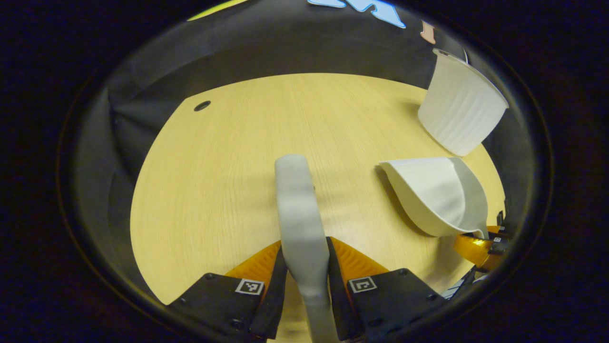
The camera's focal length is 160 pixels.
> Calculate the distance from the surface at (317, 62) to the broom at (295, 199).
Somewhere around 52.8 cm.
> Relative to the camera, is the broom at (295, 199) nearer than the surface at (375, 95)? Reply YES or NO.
YES
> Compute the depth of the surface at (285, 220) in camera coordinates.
Estimated at 12.1 cm.
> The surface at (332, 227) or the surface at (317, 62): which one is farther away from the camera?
It's the surface at (317, 62).
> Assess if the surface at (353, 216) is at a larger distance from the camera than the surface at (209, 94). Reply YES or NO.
NO
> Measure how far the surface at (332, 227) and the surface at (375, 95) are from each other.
roughly 41.3 cm
